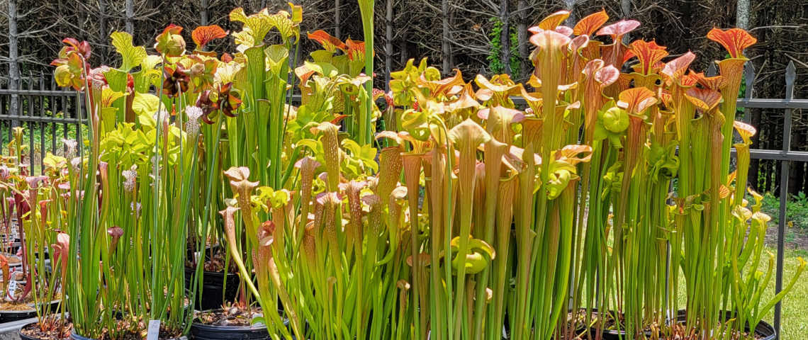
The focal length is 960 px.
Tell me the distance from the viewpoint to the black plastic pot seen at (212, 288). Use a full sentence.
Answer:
The black plastic pot seen at (212, 288) is at a depth of 3.21 metres.
